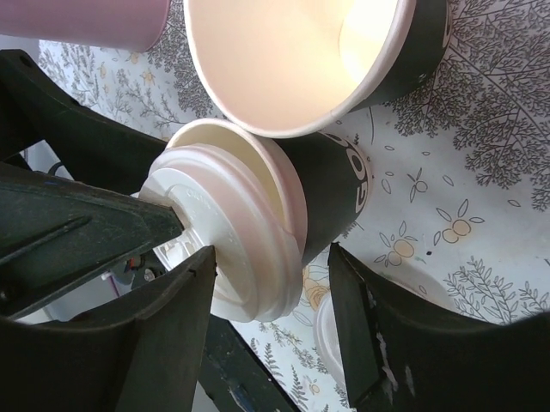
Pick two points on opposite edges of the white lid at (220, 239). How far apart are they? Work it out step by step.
Actual span ≈ 8.5 cm
Endpoints: (165, 152), (271, 319)
Apparent span = sqrt((271 - 165)^2 + (319 - 152)^2) = 198 px
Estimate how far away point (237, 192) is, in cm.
12.6
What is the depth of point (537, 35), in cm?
15.0
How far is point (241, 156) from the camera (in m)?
0.138
